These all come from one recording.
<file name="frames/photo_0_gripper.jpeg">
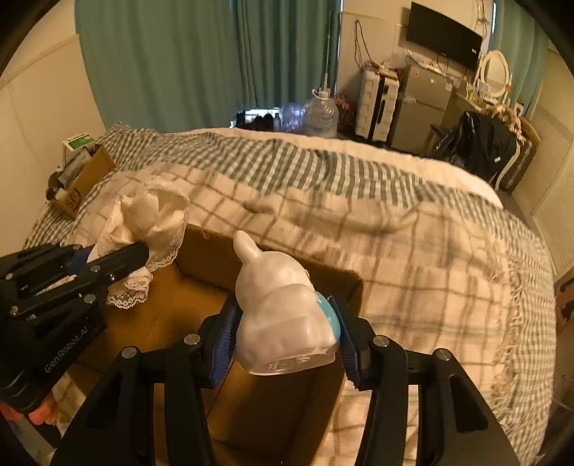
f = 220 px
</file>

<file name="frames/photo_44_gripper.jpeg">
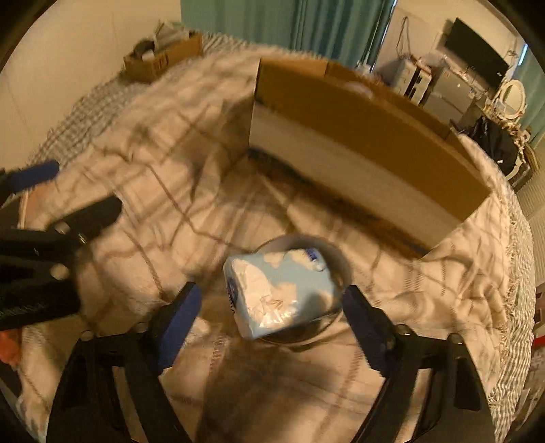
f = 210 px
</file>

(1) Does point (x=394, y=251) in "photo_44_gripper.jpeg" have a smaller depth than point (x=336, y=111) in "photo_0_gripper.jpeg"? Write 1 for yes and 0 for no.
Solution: 1
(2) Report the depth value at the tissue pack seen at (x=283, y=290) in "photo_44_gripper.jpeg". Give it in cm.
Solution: approx. 12.1 cm
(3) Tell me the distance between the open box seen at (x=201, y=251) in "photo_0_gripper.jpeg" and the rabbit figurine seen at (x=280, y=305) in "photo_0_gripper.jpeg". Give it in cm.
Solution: approx. 15.8 cm
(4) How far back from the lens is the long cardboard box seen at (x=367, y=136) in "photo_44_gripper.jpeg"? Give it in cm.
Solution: approx. 12.6 cm
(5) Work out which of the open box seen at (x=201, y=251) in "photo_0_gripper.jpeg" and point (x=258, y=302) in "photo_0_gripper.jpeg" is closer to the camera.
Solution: point (x=258, y=302) in "photo_0_gripper.jpeg"
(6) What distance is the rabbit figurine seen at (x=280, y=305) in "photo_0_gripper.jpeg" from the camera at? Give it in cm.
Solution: approx. 8.5 cm
